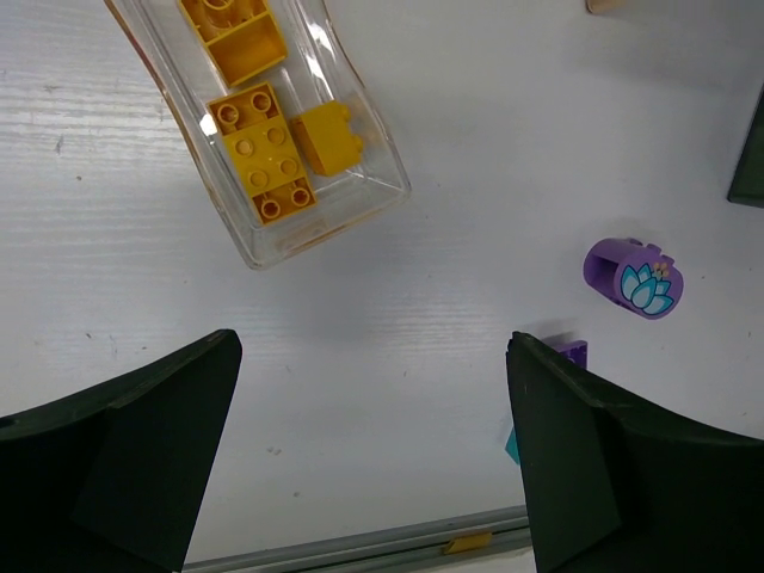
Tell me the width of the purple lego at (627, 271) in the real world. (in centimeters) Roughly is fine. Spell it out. Four centimetres.
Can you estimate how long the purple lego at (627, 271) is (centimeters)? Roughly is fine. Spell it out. Seven centimetres.
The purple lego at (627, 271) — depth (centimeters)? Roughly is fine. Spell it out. Thirty centimetres.
